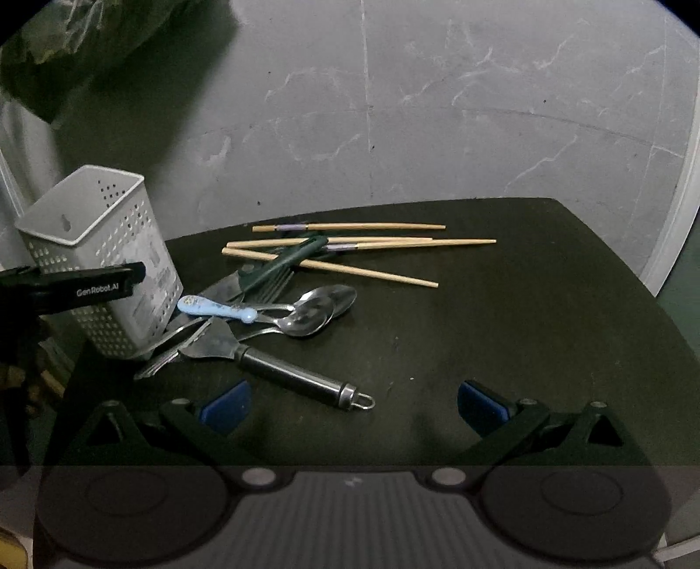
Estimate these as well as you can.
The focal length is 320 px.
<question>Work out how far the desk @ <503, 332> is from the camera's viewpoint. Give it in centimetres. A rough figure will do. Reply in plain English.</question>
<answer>The range from the camera to the desk @ <503, 332> is 27cm.</answer>
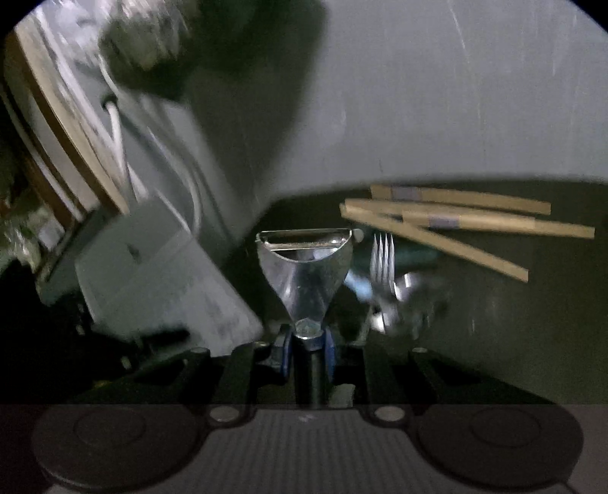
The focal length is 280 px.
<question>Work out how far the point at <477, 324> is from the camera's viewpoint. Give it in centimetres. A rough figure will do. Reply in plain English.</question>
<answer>The range from the camera to the point at <477, 324> is 20cm.</answer>
